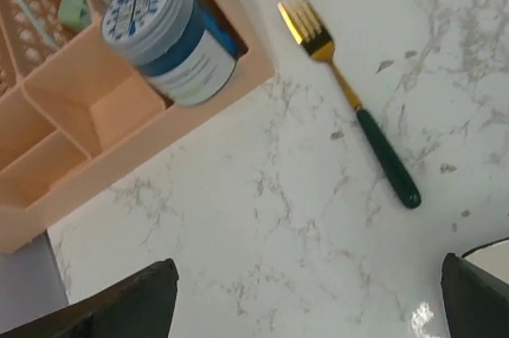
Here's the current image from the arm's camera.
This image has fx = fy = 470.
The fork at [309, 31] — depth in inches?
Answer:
14.3
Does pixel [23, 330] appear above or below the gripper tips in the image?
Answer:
below
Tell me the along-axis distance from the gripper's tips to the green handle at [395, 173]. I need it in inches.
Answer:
5.7
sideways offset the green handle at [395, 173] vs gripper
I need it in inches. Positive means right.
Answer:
+2.4
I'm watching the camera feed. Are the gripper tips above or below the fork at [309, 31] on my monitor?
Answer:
below
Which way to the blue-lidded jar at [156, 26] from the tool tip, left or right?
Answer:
left
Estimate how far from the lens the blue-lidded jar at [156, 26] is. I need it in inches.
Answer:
11.1
